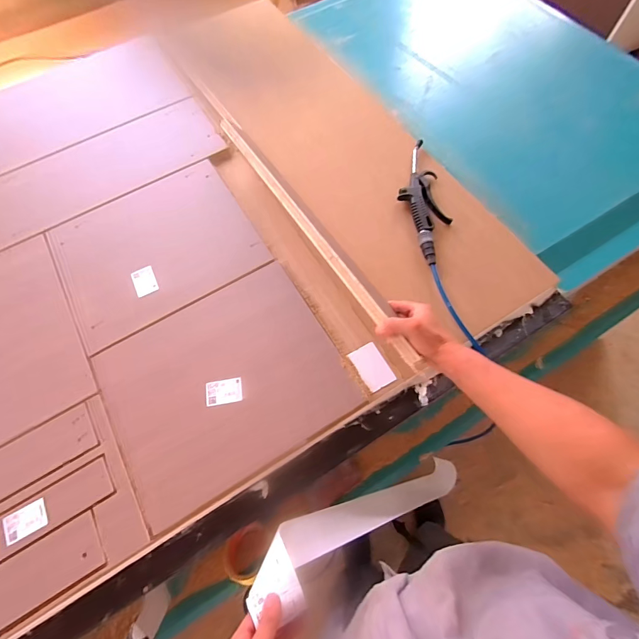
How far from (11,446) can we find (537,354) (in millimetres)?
1054

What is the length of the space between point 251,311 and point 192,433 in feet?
0.832

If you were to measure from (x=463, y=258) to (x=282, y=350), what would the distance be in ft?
1.379

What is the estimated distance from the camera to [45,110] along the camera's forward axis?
0.991 m

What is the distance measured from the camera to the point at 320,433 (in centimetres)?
60.7

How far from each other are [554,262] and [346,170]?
745 millimetres

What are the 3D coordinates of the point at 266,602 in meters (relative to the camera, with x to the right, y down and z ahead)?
(-0.062, 0.332, 0.420)

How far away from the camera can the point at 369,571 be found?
4.239 feet

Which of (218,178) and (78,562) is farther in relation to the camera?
(218,178)

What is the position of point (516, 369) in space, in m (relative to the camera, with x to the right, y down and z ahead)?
(0.472, 0.120, 0.859)

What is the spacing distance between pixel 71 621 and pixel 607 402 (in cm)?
198.2

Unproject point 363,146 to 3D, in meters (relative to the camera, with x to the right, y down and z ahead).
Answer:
(0.106, -0.417, 0.864)

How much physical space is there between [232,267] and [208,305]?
0.302 feet

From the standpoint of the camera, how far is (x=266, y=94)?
925mm

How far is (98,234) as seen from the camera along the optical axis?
758mm

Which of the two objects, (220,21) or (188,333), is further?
(220,21)

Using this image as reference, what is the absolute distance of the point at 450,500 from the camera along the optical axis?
1.329m

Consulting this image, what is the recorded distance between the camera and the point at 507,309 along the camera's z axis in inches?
27.45

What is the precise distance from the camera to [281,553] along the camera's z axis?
469mm

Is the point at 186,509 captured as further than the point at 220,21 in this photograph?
No

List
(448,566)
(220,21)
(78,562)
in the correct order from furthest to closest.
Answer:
(220,21), (78,562), (448,566)

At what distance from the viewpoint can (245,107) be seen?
0.913m

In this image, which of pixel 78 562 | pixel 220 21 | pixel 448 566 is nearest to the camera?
pixel 448 566
